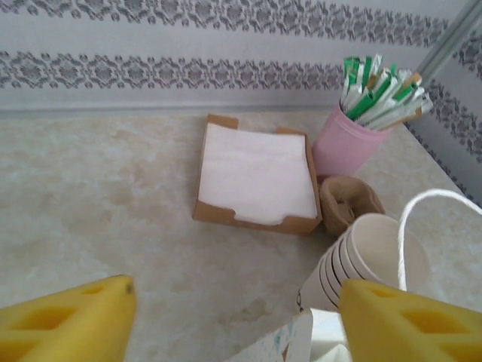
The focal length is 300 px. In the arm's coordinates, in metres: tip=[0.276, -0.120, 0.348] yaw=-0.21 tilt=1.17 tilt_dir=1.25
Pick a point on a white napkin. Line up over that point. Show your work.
White napkin: at (254, 173)
Going straight down, the gripper lands: below the image
Gap right in the image: about 0.103 m
Gap up in the image: about 0.317 m
Image right, in the arm's axes = (cos(yaw), sin(yaw)) = (cos(-0.21), sin(-0.21)) = (0.978, -0.208)
Image up, in the arm's axes = (-sin(yaw), cos(yaw)) = (0.208, 0.978)
Move = gap right * image right + gap up * image up = 0.103 * (0.978, -0.208) + 0.317 * (0.208, 0.978) = (0.167, 0.289) m
New position = tip + move = (0.276, -0.120) + (0.167, 0.289) = (0.443, 0.169) m
Distance to move = sqrt(0.167^2 + 0.289^2) = 0.334 m
Lined up already (within 0.02 m)? 0.334 >= 0.02, so no
